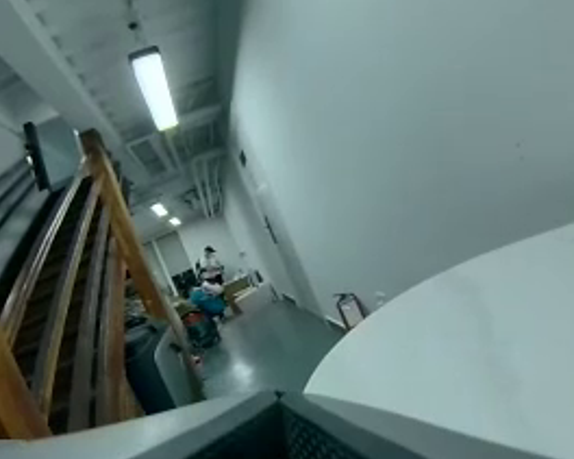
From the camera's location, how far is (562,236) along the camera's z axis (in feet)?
1.403

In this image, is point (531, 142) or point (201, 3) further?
point (201, 3)

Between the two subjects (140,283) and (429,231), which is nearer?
(429,231)

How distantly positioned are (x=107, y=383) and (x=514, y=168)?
1774 millimetres

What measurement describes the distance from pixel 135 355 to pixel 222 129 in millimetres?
2622

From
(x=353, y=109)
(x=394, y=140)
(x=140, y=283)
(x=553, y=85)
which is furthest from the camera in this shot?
(x=140, y=283)

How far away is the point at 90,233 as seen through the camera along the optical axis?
1953 mm

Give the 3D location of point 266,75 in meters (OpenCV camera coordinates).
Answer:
(-0.122, -0.898, 1.806)

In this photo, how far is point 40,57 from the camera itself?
1491 millimetres

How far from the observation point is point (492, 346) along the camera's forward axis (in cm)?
27.9

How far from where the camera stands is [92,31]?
1.769m

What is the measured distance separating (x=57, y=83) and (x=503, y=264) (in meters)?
2.463

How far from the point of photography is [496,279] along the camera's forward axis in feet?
1.348

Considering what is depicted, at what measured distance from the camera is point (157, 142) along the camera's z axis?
3379mm

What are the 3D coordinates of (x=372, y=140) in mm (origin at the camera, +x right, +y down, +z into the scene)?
(306, -320, 1130)

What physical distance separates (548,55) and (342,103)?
2.665ft

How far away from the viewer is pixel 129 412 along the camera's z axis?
56.93 inches

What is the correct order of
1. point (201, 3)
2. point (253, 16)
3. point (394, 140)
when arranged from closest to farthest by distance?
point (394, 140)
point (253, 16)
point (201, 3)

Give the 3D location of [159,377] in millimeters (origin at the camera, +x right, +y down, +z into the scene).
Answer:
(-761, 880, 1788)

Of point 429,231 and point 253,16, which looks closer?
point 429,231

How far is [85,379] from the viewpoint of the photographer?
106.2cm

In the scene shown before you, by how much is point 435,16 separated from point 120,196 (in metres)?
2.564

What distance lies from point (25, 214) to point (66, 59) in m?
2.481
